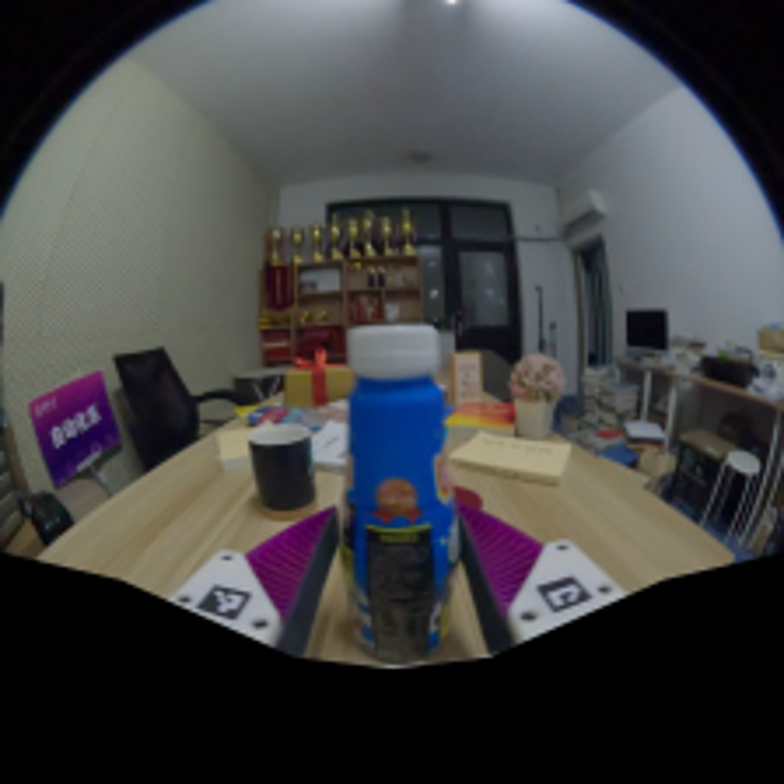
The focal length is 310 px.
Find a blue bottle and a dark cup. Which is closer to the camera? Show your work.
Blue bottle: pixel (397, 544), depth ≈ 11.9 cm
Dark cup: pixel (281, 456), depth ≈ 32.6 cm
Compare the depths: 11.9 < 32.6
Closer to the camera: blue bottle
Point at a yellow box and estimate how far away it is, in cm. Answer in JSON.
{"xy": [299, 386], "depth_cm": 85.3}
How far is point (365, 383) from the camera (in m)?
0.134
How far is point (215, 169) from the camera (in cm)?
175.6
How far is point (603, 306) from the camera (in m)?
2.851
